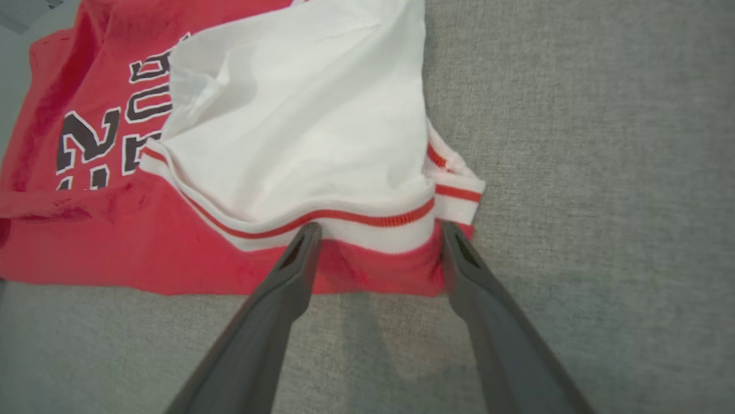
(1) How far is pixel x=414, y=388 from me, looking through this camera? Use cm. A rough figure will do.
Solution: 10
(2) What depth does the camera see pixel x=462, y=11 at? Use cm. A rough figure will do.
Solution: 13
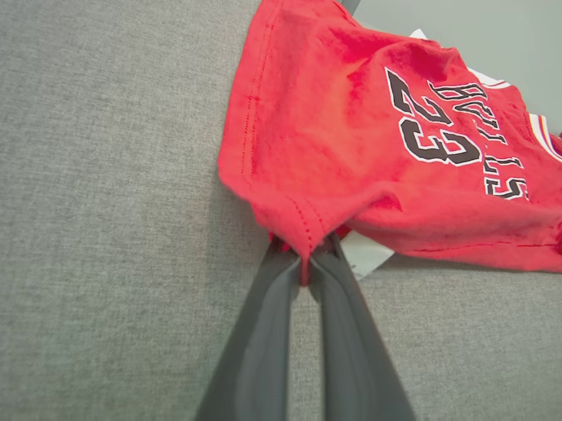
(3) How far is pixel x=391, y=149 from me, looking through this camera? Use cm. A rough figure will do.
Solution: 20
(4) What depth does the camera see pixel x=271, y=145 at? Use cm. A rough figure will do.
Solution: 17
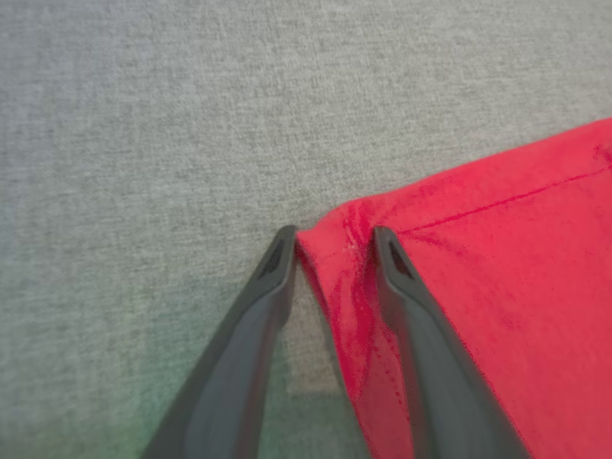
(5) How far is pixel x=15, y=350 from me, looking through this camera? Use cm. A rough figure will do.
Solution: 8
(6) What depth does the camera see pixel x=371, y=118 at? Use cm. A rough figure will do.
Solution: 11
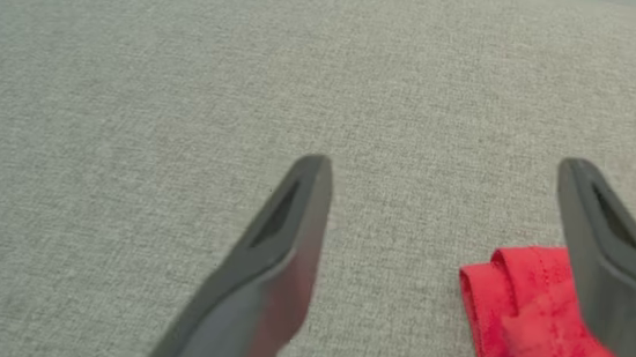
(7) How far is pixel x=8, y=348 from me, looking through this camera? Use cm. A rough figure will do.
Solution: 20
(8) What depth does the camera see pixel x=87, y=348 at? Use cm. A rough figure will do.
Solution: 19
